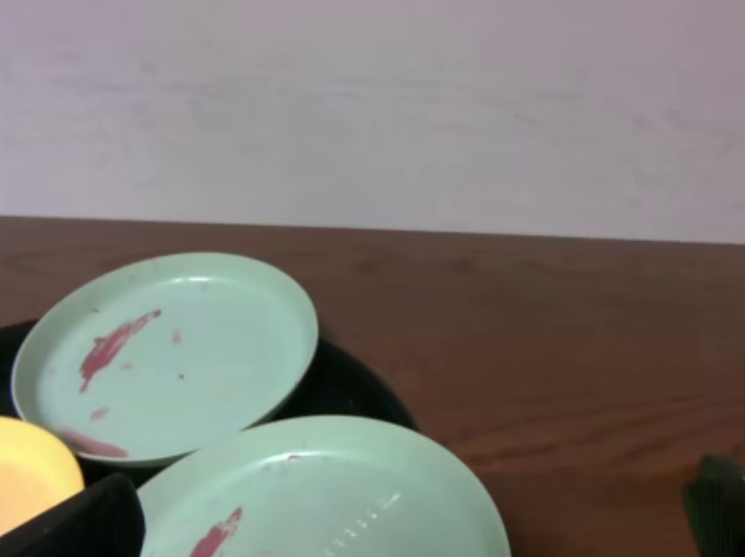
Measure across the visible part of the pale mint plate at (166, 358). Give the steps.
Physical size ≈ 18.0 cm
Edges: (22, 417), (306, 295)
Apparent size = √((306 − 22)² + (417 − 295)²) = 309 px
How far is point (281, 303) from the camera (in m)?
0.398
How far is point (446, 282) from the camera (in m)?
0.497
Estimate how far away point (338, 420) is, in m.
0.295
